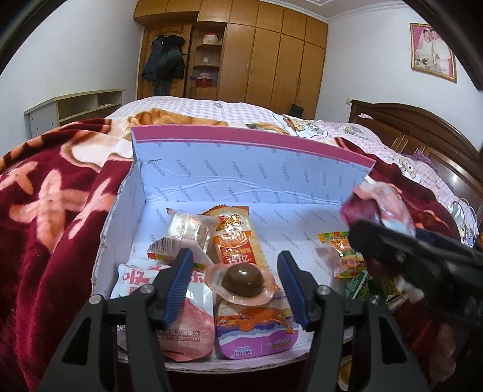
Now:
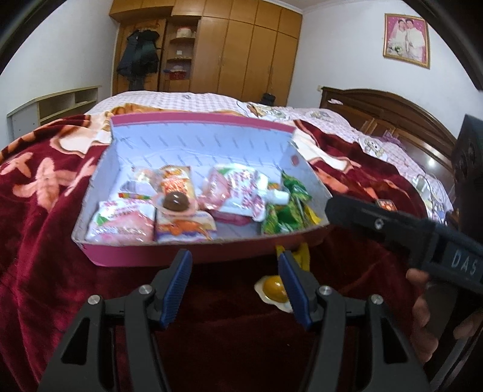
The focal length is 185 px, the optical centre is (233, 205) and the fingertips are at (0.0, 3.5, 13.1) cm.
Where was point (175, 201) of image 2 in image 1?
[245, 282]
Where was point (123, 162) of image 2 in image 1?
[151, 192]
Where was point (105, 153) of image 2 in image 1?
[125, 181]
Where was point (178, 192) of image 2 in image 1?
[245, 264]
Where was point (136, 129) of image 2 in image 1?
[171, 148]
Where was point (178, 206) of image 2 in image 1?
[249, 289]
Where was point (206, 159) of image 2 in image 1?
[266, 194]
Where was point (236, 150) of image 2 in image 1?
[305, 185]
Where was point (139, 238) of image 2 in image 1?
[192, 346]
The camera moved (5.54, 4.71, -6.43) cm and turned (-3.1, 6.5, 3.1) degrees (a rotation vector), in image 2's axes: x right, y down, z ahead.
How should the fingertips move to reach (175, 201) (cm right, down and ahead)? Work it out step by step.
Match in image 1: (245, 282)
Lens distortion: small
With the camera's turn undone = (245, 282) rotated by (3.1, -6.5, -3.1) degrees = (228, 270)
Disparity in y = 270 - 201 = 69 px
Pixels from centre = 270 - 205 = 65 px
Depth = (focal length · move down - pixels from centre · move ahead) / disparity = (185 · 4.71 - 65 · (-6.43)) / 69 = (871.35 - (-417.95)) / 69 = 1289.3 / 69 = 18.7 cm
Right of the camera ≈ -6.1 cm
Down from the camera ≈ -0.5 cm
Offset = (right, down, depth) - fingertips = (-6.1, -0.5, 18.7) - (0.0, 3.5, 13.1) = (-6.1, -4.0, 5.6) cm
Between the fingers? no
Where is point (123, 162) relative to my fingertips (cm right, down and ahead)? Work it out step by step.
Match in image 1: (151, 192)
Lens distortion: too large to triangulate
Depth ≈ 24.1 cm
Right of the camera ≈ -16.7 cm
Down from the camera ≈ -6.7 cm
Offset = (right, down, depth) - fingertips = (-16.7, -6.7, 24.1) - (0.0, 3.5, 13.1) = (-16.7, -10.2, 11.0) cm
Between the fingers? no
